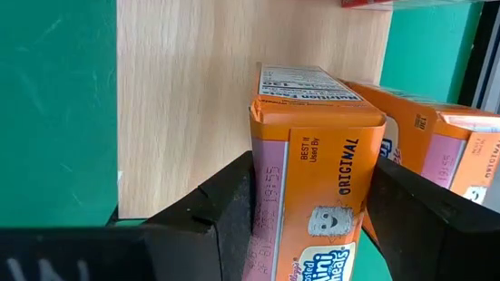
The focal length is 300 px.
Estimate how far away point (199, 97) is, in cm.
21.2
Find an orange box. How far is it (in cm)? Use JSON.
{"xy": [318, 127], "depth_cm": 8.5}
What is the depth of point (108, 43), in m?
0.228
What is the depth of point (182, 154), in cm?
21.9
